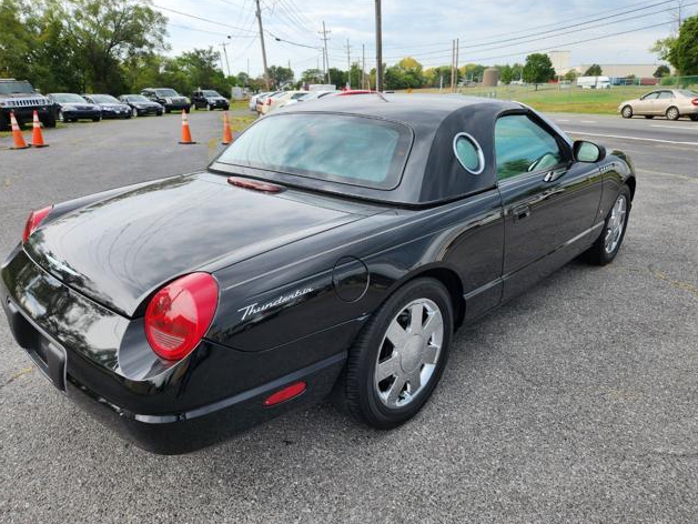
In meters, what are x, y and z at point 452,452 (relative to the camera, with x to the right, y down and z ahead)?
(0.44, 0.82, 2.12)

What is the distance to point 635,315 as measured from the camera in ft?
11.1

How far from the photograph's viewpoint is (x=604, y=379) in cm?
265

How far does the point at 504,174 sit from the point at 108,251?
207 cm

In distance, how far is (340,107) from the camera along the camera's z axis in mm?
2940

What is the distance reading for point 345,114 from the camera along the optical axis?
2775 mm

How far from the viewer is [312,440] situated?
2198 millimetres

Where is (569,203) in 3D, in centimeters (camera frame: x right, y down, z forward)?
(148, -39, 332)

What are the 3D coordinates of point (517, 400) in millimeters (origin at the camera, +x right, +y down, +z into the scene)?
(845, 692, 2476)

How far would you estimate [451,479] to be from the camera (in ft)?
6.47

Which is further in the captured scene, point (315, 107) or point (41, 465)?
point (315, 107)

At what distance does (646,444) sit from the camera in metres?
2.17

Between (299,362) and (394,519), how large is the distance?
0.66 metres

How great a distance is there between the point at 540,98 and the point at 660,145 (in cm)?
3780

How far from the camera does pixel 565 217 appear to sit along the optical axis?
3309mm

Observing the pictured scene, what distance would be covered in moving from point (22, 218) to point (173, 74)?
6724 centimetres

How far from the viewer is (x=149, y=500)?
1867mm

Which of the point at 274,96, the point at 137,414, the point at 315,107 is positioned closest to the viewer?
the point at 137,414

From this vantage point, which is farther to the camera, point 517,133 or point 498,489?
point 517,133

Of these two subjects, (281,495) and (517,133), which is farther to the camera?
(517,133)

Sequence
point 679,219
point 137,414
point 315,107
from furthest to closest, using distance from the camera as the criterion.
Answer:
point 679,219
point 315,107
point 137,414

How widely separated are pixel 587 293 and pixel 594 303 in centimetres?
18

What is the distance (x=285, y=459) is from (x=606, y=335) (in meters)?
2.18
